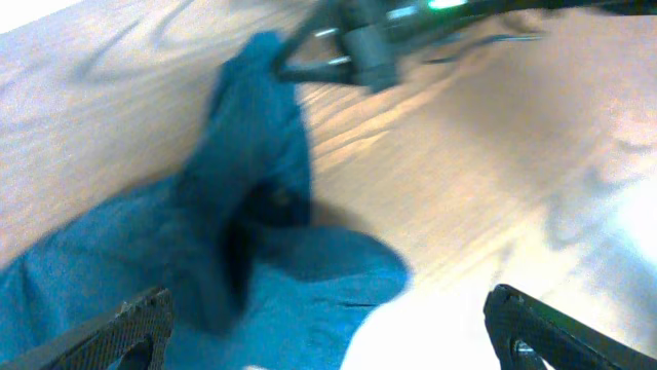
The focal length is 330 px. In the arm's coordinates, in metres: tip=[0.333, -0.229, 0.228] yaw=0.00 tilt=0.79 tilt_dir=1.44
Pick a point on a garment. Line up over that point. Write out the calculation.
Garment: at (279, 282)
Where the gripper would land: (298, 300)
Gap right in the image ≈ -0.019 m
Gap up in the image ≈ 0.016 m
Image right, in the arm's axes = (cos(yaw), sin(yaw)) = (cos(0.00), sin(0.00)) = (1.000, 0.000)
Image up, in the arm's axes = (-sin(yaw), cos(yaw)) = (0.000, 1.000)
Move = gap right × image right + gap up × image up = -0.019 × (1.000, 0.000) + 0.016 × (0.000, 1.000) = (-0.019, 0.016) m
Goal = tip + move = (0.333, -0.229) + (-0.019, 0.016) = (0.314, -0.213) m
Distance to move = √((-0.019)² + 0.016²) = 0.025 m
Lined up before the move (within 0.02 m)? 0.025 ≥ 0.02, so no
